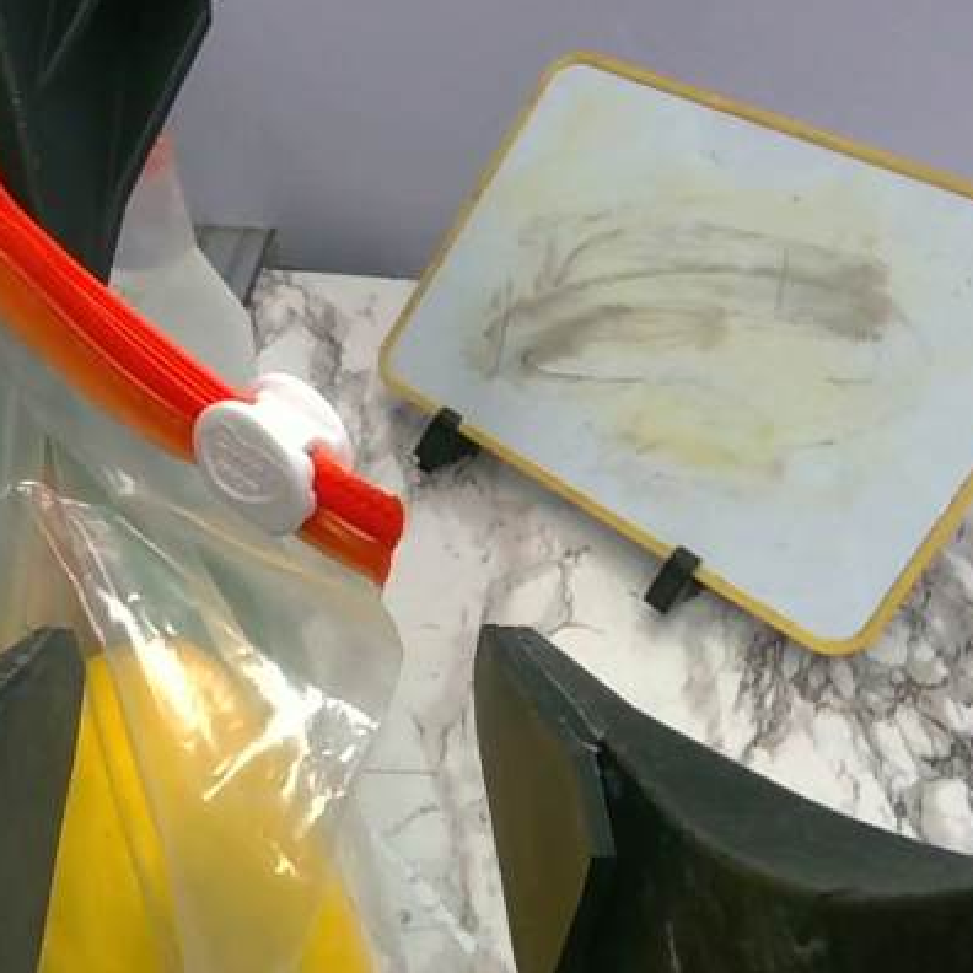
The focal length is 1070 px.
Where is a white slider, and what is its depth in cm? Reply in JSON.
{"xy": [259, 436], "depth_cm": 12.2}
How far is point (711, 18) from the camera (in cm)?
63.3
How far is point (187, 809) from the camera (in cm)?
13.8
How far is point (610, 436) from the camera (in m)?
0.53
